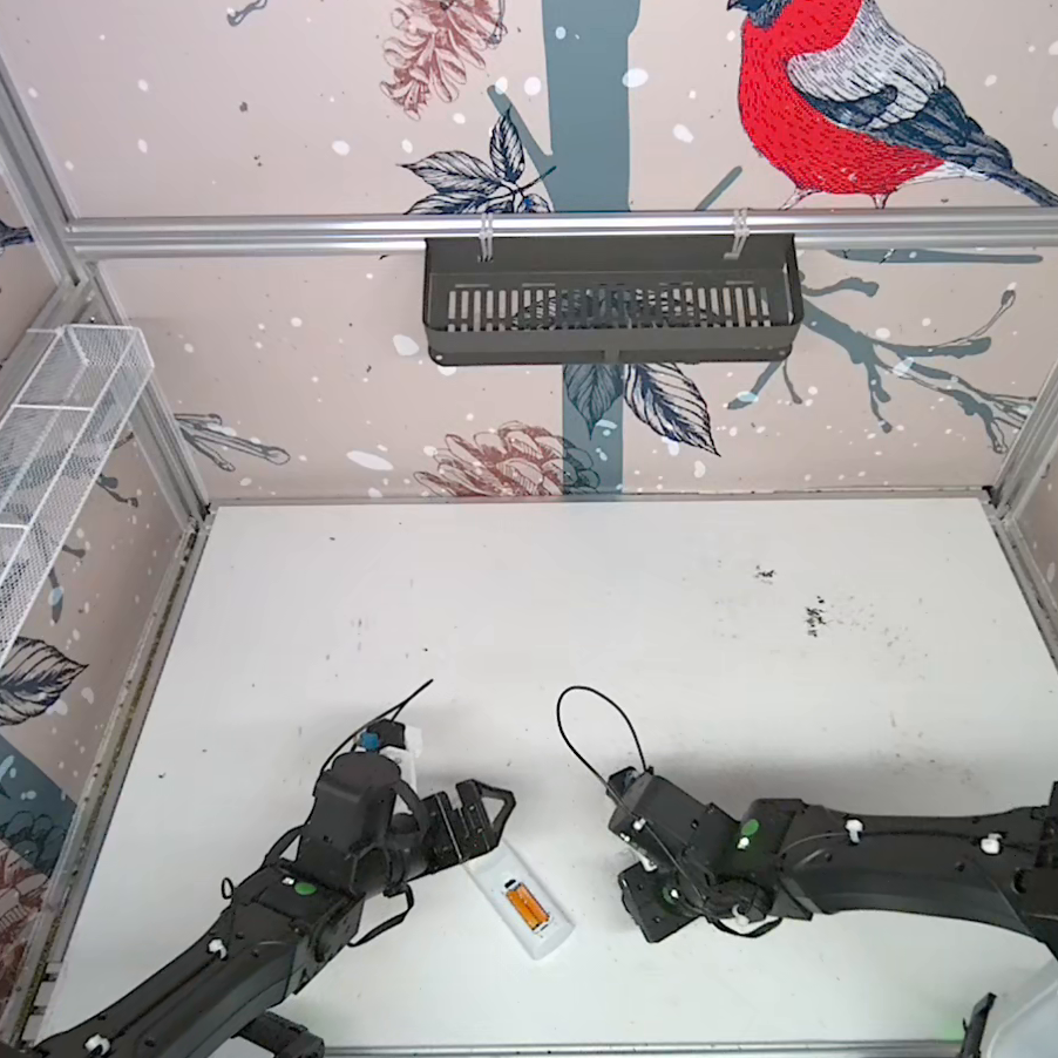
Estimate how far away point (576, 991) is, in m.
0.834
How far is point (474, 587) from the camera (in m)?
1.150
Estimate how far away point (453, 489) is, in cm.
129.6
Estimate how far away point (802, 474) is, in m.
1.272
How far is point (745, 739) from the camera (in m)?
0.990
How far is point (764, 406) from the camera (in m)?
1.184
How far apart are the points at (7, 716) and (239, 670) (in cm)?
25.6
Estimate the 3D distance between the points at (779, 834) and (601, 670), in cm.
46.5
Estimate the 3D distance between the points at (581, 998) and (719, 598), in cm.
52.6
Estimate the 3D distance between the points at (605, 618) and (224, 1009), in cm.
67.4
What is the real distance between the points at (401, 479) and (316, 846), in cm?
70.6
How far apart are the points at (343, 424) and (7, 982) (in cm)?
75.7
